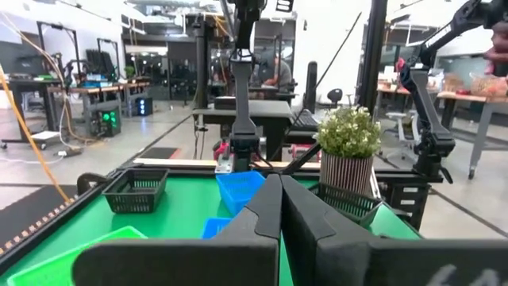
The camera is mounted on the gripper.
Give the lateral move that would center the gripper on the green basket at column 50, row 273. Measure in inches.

11.2 inches left

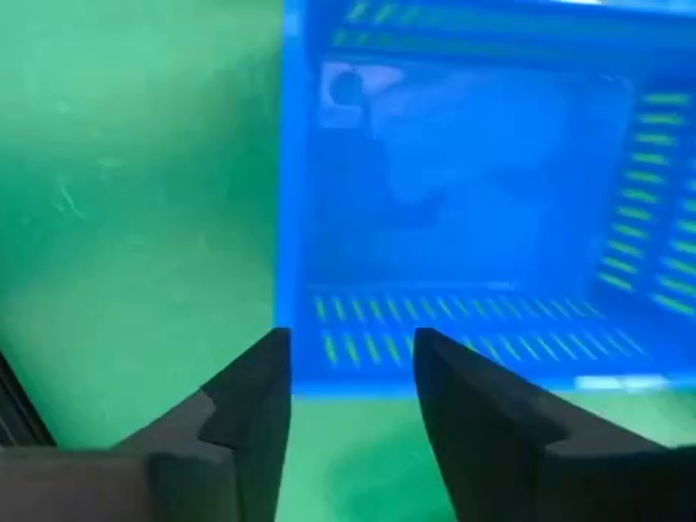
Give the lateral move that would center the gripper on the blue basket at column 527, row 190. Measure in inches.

3.0 inches right

